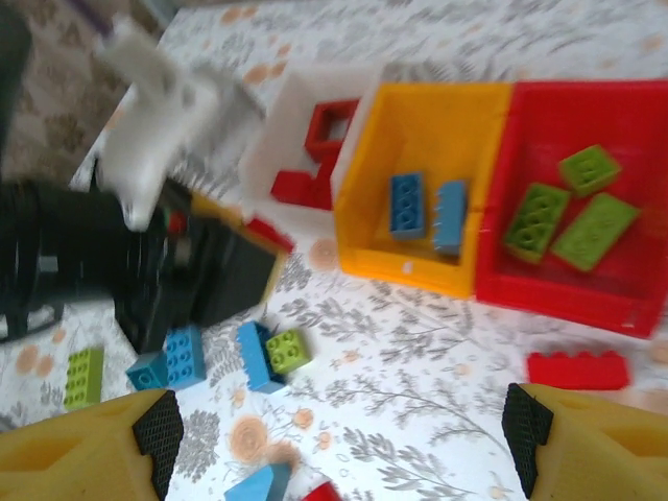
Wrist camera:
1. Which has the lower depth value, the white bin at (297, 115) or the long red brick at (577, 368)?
The long red brick.
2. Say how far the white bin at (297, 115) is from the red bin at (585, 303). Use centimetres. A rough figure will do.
34 cm.
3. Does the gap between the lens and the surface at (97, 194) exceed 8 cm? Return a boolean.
True
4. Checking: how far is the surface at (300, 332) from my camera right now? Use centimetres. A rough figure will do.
40 cm.
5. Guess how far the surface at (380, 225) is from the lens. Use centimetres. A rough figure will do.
41 cm.
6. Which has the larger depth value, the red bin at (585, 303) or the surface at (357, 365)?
The surface at (357, 365).
